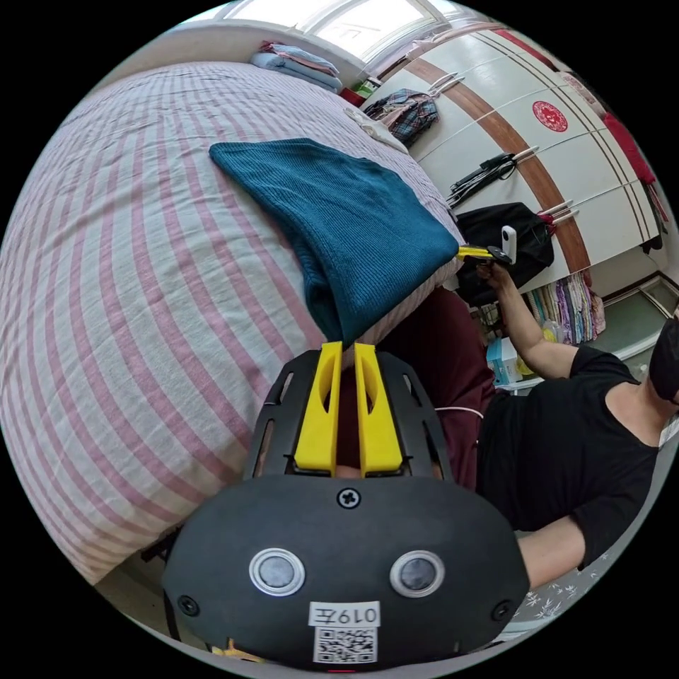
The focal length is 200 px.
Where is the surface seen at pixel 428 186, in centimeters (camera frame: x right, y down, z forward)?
(52.8, -95.9, 93.0)

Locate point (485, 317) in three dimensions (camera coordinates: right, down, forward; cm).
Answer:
(190.4, -33.4, 223.6)

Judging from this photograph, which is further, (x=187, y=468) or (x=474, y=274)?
(x=474, y=274)

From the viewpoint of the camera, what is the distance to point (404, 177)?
0.728 meters

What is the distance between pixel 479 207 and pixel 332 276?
231.6 centimetres

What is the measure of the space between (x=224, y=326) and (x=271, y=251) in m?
0.120

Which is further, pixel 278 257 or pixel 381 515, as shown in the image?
pixel 278 257

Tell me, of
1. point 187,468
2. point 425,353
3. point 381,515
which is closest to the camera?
point 381,515

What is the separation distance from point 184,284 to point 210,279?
3.0 cm

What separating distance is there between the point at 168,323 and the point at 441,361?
681 mm

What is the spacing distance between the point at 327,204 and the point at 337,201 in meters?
0.036

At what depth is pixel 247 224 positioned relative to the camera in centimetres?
23.0

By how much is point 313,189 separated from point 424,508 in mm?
433

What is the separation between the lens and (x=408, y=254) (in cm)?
36.6

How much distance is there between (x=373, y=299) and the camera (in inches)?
11.34

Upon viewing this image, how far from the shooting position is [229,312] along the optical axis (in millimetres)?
196

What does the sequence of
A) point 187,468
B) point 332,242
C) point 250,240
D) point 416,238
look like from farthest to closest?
point 416,238 → point 332,242 → point 250,240 → point 187,468

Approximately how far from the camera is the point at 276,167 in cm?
26.7

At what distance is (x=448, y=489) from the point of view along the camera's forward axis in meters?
0.047

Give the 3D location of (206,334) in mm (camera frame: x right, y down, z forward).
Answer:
(-138, -8, 176)

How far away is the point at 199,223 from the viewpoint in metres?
0.188

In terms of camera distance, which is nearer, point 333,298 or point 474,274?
point 333,298

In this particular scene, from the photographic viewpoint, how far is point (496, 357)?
186.3 cm
